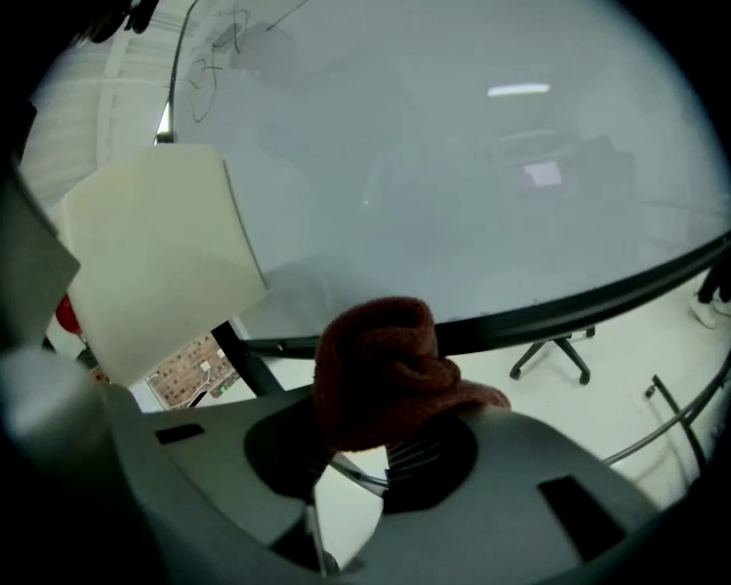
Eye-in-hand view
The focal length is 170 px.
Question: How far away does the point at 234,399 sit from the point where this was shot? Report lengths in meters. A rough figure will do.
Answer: about 1.46m

